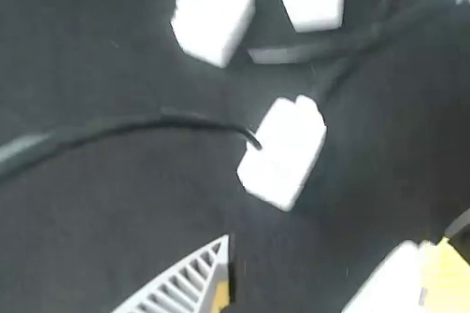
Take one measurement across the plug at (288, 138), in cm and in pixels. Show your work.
Real span ≈ 6.5 cm
Opposite edges: (259, 197), (309, 98)
Span in the image = √((309 - 259)² + (197 - 98)²) = 111 px
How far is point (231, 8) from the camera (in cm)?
25.2
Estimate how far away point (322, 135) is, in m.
0.234
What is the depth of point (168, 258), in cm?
23.2
